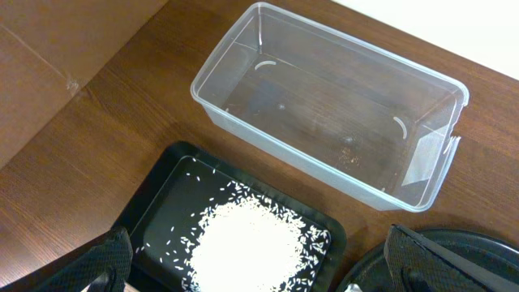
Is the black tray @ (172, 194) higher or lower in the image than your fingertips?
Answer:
higher
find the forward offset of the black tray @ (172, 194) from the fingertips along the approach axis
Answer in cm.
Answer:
around 24.7 cm
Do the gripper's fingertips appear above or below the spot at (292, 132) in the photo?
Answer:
below
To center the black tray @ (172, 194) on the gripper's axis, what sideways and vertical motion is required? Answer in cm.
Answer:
left 13.0 cm; down 16.1 cm
